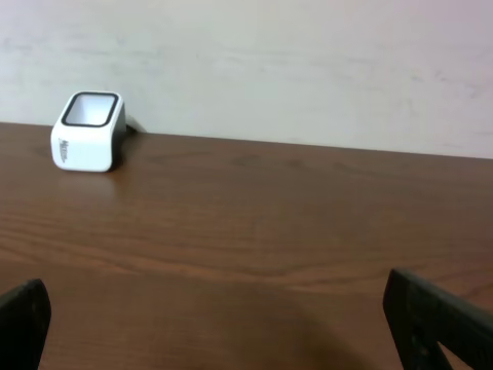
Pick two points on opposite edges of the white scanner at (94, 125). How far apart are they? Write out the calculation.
Real size: about 12.7 cm
Edge pixels: (94, 91), (94, 172)
Apparent size = 172 - 91 = 81 px
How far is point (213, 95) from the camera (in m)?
0.574
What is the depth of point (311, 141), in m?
0.603
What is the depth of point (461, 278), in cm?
33.7
